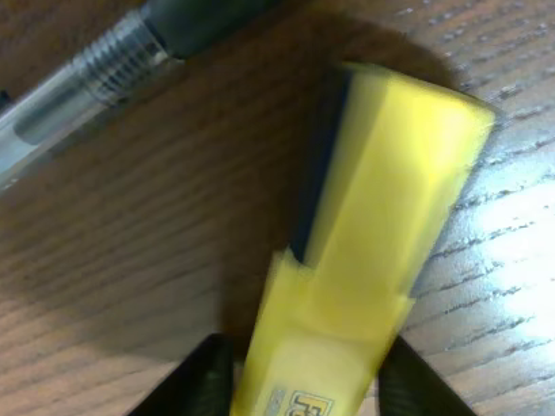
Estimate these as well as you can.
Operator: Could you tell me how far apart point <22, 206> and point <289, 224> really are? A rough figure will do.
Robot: Roughly 2 inches in a straight line.
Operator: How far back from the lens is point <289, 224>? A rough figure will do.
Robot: Estimated at 3 inches.
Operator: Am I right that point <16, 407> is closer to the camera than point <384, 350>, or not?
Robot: nope
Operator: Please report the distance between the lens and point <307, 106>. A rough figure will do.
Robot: 3 inches.
